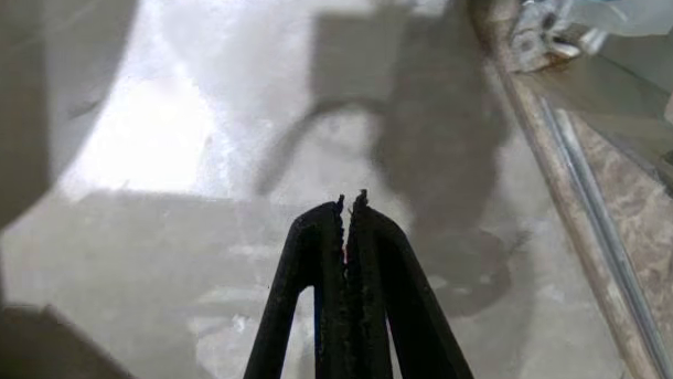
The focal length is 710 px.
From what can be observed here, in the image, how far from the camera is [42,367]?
0.644 metres

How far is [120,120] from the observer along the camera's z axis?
1.847 ft

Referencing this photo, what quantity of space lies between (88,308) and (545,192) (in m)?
0.413

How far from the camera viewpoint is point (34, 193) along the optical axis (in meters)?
0.583

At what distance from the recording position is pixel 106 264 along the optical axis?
61.1 cm

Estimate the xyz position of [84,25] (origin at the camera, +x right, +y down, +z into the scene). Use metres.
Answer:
(-0.191, -0.123, 0.533)

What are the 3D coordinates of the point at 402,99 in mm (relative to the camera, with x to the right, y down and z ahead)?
(49, -69, 577)

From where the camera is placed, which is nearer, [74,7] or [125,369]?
[74,7]

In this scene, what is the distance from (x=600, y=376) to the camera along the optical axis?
681 millimetres

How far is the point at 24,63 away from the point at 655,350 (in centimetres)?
57.1

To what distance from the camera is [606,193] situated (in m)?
0.573

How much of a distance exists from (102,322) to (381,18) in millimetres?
360

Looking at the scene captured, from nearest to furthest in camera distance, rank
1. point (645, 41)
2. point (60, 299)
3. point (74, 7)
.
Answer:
point (645, 41) → point (74, 7) → point (60, 299)

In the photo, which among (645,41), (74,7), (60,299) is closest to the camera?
(645,41)

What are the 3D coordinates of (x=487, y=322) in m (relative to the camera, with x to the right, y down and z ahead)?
(0.135, 0.121, 0.657)

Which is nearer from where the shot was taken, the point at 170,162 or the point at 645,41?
the point at 645,41

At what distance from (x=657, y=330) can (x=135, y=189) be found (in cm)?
45.5

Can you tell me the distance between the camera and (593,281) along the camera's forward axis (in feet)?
2.076

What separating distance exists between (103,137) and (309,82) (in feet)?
0.563

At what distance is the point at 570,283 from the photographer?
2.125 ft

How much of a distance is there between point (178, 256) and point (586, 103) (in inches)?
13.88

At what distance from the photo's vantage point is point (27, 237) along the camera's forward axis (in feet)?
1.961

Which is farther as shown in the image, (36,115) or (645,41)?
(36,115)
